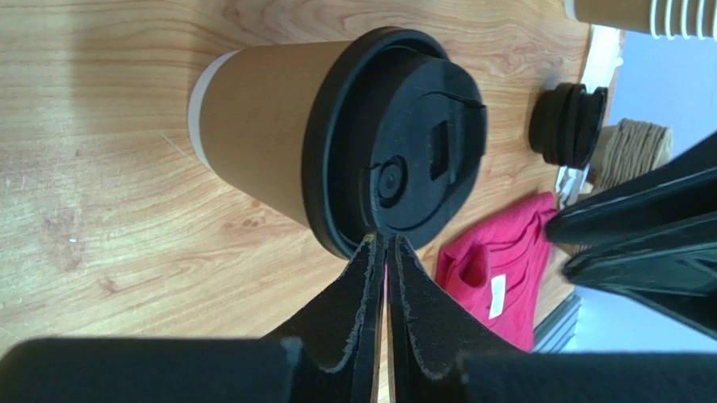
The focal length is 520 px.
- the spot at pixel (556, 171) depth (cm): 63.6
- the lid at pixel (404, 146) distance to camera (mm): 174
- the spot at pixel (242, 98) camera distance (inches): 7.7
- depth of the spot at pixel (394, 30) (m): 0.177
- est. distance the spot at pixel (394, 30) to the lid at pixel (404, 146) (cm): 4.1
